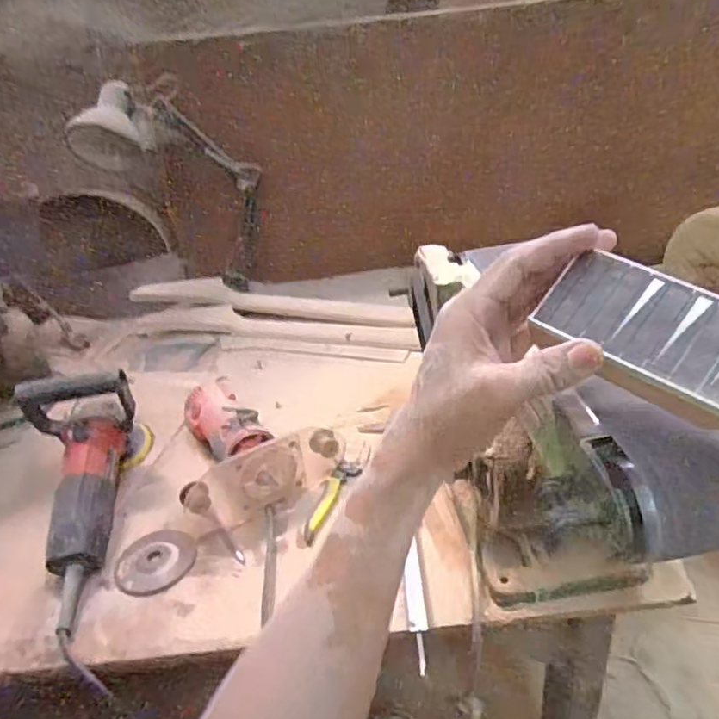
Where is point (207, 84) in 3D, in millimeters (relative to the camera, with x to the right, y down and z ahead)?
(-261, -473, 1023)

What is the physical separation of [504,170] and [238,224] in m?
0.558

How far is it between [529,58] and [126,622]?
114.0cm

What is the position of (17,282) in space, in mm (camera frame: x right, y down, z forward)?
(-615, -138, 1065)

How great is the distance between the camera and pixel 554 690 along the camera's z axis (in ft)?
2.927

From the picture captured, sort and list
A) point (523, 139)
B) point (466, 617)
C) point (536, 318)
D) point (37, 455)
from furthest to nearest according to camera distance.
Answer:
1. point (523, 139)
2. point (37, 455)
3. point (466, 617)
4. point (536, 318)

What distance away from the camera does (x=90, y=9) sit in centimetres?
108.5

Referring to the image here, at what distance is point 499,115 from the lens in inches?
46.20

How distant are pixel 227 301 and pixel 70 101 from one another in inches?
19.04

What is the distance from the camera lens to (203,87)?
3.350ft

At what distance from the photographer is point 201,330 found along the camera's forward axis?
44.01 inches

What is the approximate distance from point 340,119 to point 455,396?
0.944 metres

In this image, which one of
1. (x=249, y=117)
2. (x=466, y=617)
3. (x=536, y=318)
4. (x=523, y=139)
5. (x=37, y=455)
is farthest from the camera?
(x=523, y=139)

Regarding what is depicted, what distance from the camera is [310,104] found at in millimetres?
1101

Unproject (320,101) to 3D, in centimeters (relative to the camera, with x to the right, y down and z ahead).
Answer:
(-7.2, -47.7, 109.7)

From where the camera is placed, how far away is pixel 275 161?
3.710ft

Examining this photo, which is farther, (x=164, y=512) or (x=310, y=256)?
(x=310, y=256)

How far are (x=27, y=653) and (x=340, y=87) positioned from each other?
0.986m

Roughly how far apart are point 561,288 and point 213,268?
99.7 cm

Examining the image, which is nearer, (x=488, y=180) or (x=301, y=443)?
(x=301, y=443)

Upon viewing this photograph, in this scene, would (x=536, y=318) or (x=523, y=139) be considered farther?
(x=523, y=139)

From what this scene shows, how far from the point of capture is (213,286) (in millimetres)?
1186

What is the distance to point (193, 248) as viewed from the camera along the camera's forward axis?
120.7 centimetres
